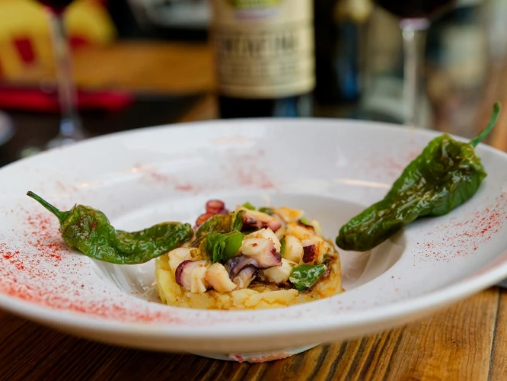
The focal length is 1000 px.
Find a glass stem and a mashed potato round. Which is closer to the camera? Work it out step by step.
Glass stem: at (65, 80), depth ≈ 74.7 cm
Mashed potato round: at (246, 294), depth ≈ 43.9 cm
Comparison: 43.9 < 74.7
Answer: mashed potato round
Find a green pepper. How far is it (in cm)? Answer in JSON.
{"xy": [421, 191], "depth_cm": 49.7}
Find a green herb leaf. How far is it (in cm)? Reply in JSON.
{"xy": [222, 245], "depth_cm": 44.5}
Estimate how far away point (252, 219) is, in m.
0.473
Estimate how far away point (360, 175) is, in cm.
54.9
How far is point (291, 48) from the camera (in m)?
0.688
